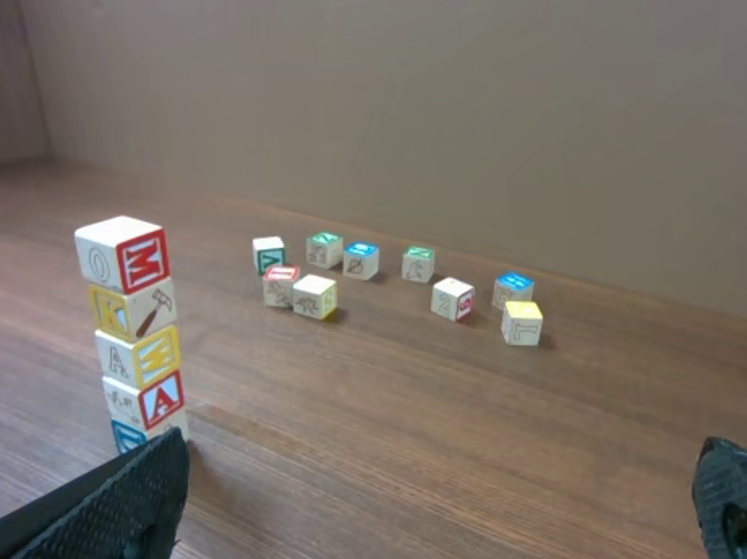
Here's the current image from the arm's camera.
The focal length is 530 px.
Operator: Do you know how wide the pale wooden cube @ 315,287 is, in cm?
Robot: Roughly 4.0cm
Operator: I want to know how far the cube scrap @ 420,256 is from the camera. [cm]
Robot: Roughly 58.0cm
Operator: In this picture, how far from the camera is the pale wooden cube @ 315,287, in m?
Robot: Roughly 0.493m
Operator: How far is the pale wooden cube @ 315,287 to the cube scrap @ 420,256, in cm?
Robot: Roughly 13.3cm
